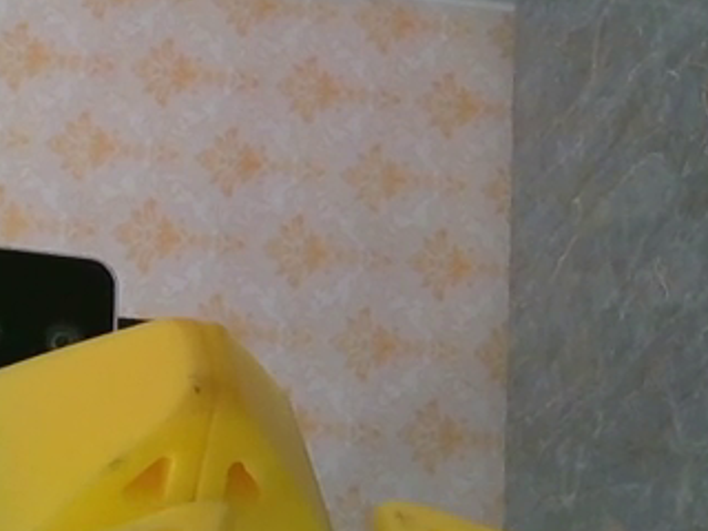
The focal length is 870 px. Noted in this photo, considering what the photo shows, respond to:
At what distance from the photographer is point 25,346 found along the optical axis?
7.52 inches

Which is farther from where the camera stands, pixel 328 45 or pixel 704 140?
pixel 328 45

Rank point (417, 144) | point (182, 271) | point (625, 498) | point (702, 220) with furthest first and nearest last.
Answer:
1. point (417, 144)
2. point (182, 271)
3. point (625, 498)
4. point (702, 220)

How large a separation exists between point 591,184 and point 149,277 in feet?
1.169

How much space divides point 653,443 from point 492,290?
0.311 metres

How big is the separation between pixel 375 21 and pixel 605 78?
0.938ft

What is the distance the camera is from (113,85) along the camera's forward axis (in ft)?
2.328

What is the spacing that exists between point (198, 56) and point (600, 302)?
1.319 ft

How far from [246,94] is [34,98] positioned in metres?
0.177

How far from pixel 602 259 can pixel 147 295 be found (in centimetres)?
36.3

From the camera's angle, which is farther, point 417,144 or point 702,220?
point 417,144

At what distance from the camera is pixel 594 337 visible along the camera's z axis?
0.516m

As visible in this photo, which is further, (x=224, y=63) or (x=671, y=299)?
(x=224, y=63)

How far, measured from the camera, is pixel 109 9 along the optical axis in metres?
0.715

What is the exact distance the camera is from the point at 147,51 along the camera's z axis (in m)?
0.717

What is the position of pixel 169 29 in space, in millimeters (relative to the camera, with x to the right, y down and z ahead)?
(-158, -202, 723)

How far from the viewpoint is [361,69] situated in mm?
747

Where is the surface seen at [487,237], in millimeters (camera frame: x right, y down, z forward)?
(113, -25, 747)

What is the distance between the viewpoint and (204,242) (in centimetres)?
70.8

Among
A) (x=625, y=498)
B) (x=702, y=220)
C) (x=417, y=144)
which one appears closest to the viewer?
(x=702, y=220)

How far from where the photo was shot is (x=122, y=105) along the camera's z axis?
2.326 ft

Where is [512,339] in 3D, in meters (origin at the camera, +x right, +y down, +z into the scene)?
(0.116, 0.054, 0.651)

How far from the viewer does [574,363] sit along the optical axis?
1.765ft
